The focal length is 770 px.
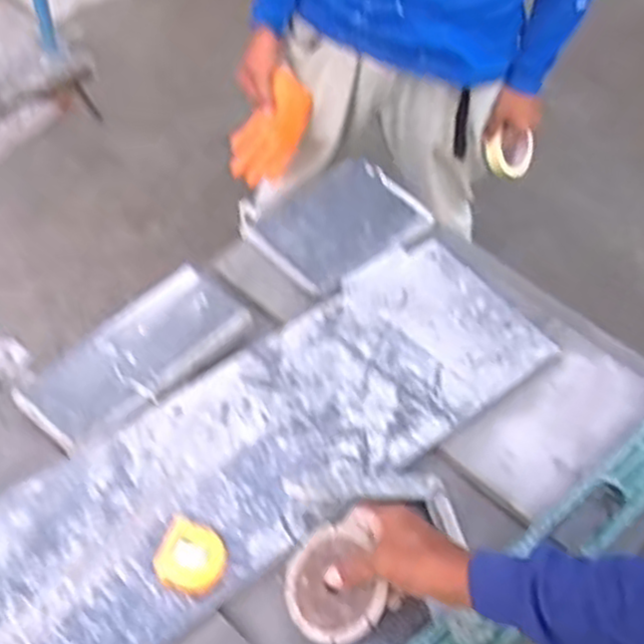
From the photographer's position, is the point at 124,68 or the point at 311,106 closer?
the point at 311,106

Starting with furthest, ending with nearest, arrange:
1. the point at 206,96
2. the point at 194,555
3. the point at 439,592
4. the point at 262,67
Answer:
the point at 206,96, the point at 262,67, the point at 194,555, the point at 439,592

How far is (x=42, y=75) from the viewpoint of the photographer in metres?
2.230

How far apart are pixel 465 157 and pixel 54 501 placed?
0.871 metres

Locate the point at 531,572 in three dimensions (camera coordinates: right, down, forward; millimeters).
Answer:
(161, 192, 571)

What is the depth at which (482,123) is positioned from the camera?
1.297 metres

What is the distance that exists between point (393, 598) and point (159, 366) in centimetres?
35.4

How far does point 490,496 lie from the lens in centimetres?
80.8

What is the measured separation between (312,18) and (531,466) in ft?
2.442

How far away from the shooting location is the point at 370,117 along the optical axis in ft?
4.299

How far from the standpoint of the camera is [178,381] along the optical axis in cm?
82.1

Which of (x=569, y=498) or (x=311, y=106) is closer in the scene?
(x=569, y=498)

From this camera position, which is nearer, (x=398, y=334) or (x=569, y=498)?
(x=569, y=498)

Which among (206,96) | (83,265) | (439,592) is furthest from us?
(206,96)

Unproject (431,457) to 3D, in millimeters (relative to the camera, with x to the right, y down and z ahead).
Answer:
(117, 146, 818)

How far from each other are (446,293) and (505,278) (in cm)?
10.0

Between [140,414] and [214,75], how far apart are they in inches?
61.06

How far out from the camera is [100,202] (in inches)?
79.82

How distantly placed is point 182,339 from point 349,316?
0.635ft

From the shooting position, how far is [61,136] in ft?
6.937

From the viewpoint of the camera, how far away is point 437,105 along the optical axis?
1.230 metres

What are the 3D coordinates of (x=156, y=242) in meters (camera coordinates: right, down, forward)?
(-0.399, -0.185, 1.868)

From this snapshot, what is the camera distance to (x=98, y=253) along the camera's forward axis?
1918mm
